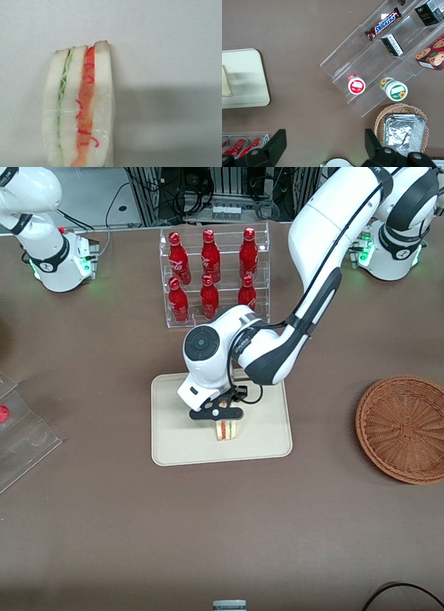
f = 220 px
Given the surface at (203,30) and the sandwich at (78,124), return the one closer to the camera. sandwich at (78,124)
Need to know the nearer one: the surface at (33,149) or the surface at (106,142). surface at (106,142)
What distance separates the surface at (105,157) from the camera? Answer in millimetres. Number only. 130
